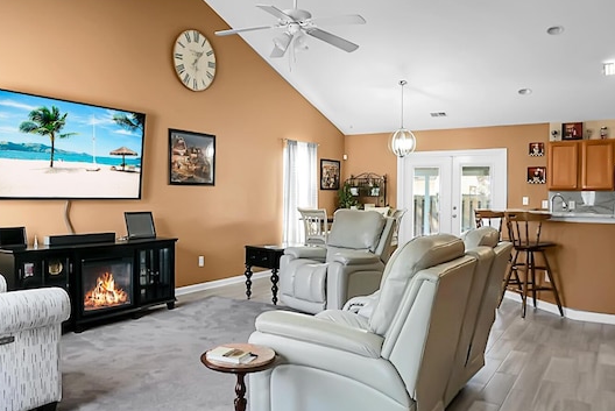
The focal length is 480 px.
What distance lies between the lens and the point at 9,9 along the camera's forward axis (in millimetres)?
4257

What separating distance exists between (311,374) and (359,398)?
25cm

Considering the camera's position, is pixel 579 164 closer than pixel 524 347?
No

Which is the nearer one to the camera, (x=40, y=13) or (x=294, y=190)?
(x=40, y=13)

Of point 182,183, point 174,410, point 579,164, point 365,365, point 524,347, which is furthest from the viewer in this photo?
point 579,164

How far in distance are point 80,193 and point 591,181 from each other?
6.93m

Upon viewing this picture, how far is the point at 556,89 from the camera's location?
672 centimetres

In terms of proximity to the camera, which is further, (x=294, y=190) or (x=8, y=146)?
(x=294, y=190)

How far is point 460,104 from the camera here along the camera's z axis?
25.1 ft

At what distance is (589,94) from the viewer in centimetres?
673

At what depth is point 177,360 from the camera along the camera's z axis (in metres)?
3.65

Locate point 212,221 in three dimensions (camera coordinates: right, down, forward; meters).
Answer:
(-1.28, 0.22, 6.49)

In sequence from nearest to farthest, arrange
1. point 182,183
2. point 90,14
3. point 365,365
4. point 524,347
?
point 365,365 < point 524,347 < point 90,14 < point 182,183

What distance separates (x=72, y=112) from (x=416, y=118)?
18.7ft

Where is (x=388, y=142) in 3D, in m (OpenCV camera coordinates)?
(1.53, -1.19, 9.20)

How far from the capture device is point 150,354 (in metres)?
3.77

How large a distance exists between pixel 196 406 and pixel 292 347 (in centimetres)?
95

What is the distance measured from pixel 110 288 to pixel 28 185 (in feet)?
3.96

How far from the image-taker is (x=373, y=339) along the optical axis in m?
2.14

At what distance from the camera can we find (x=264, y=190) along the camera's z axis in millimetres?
7421

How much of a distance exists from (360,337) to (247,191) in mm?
5118

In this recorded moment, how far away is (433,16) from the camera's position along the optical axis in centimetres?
544

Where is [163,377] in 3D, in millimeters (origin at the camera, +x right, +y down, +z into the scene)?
(-979, 1173, 3292)
